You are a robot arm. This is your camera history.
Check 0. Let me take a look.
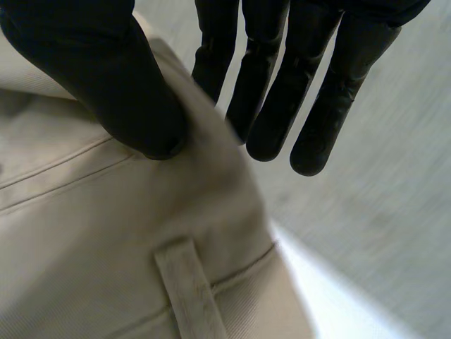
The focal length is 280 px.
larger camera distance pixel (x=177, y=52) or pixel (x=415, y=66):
pixel (x=177, y=52)
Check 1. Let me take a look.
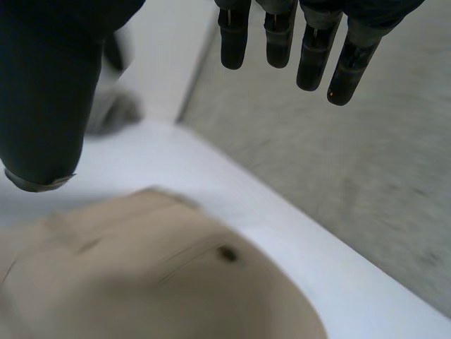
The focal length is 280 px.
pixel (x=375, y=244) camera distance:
55.5 cm
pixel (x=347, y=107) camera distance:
60.1 cm
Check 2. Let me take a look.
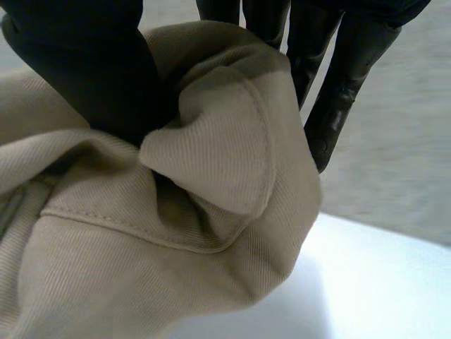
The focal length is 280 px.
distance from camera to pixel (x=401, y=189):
43.4 cm
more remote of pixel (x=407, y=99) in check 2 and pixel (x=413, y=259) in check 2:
pixel (x=407, y=99) in check 2
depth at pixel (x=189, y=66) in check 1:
88.4 cm
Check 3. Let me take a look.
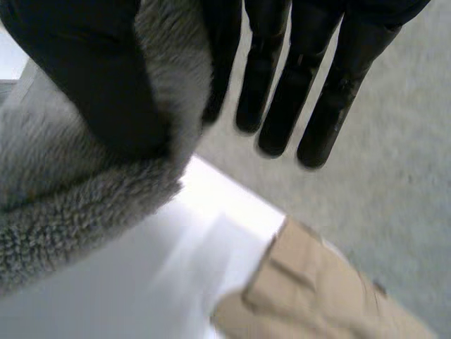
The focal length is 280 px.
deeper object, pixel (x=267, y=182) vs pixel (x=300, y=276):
pixel (x=267, y=182)
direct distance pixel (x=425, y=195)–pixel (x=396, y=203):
5.5 cm
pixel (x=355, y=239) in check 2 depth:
37.3 cm
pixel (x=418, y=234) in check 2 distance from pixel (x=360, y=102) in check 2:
23.1 cm
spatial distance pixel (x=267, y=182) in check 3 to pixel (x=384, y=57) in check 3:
32.9 cm
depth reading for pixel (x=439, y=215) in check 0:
53.1 cm
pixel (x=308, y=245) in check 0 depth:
63.9 cm
